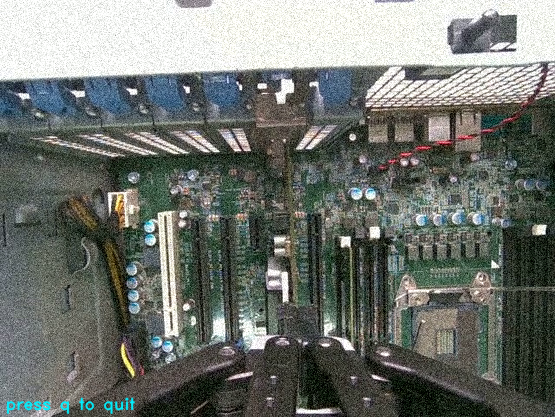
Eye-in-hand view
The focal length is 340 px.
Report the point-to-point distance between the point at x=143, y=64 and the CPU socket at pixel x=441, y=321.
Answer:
25.3 centimeters
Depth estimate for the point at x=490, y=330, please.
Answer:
25.1 centimeters
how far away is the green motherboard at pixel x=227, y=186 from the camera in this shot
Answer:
24.1 centimeters
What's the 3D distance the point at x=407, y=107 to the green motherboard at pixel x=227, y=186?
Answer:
12.8 centimeters
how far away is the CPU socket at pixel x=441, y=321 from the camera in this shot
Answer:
24.9 centimeters
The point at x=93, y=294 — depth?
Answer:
21.3 centimeters
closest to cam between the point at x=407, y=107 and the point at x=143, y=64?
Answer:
The point at x=143, y=64
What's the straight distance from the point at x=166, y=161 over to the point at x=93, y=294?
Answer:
9.9 centimeters
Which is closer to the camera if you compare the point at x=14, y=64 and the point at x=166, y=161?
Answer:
The point at x=14, y=64
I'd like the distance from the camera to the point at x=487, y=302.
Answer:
25.0 centimeters
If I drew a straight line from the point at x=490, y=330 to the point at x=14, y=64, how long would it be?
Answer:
30.7 centimeters
